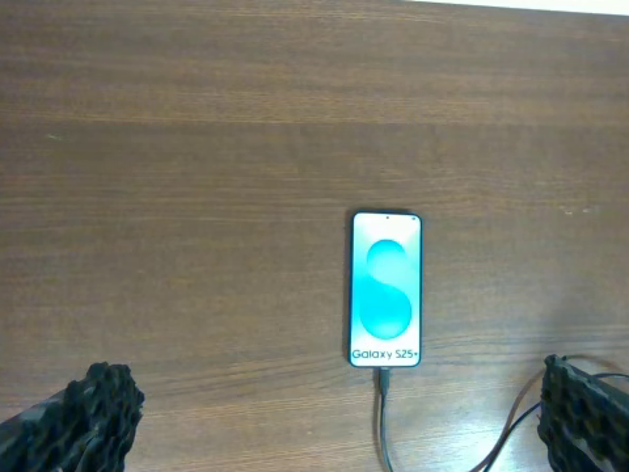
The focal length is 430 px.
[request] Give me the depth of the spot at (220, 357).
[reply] 42.0 cm
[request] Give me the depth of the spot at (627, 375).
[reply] 46.6 cm
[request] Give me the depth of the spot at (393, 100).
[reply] 47.0 cm
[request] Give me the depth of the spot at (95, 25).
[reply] 44.2 cm
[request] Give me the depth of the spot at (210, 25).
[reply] 45.5 cm
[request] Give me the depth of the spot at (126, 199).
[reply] 42.7 cm
